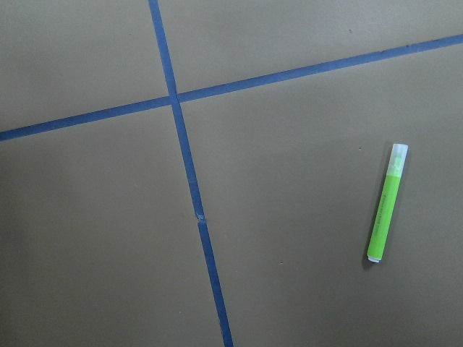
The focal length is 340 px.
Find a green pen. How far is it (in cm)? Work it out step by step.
Location: (385, 204)
Edges: (372, 261), (400, 144)
Size in the image = sqrt((400 - 372)**2 + (261 - 144)**2) = 120 px
Real size ~ 13.4 cm
Depth = focal length * real size / size in the image = 340 * 13.4 / 120 = 38.0 cm
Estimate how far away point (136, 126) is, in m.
0.37
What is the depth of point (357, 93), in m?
0.38
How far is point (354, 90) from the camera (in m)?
0.37
